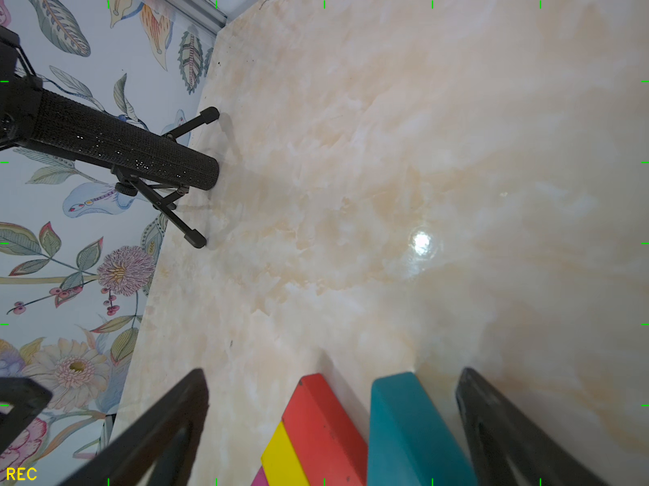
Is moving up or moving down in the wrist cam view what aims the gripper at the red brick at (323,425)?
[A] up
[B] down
[B]
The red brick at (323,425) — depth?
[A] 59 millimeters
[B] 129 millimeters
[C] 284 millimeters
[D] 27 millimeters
[B]
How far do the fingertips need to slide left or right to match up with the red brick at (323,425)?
Left: 5 millimeters.
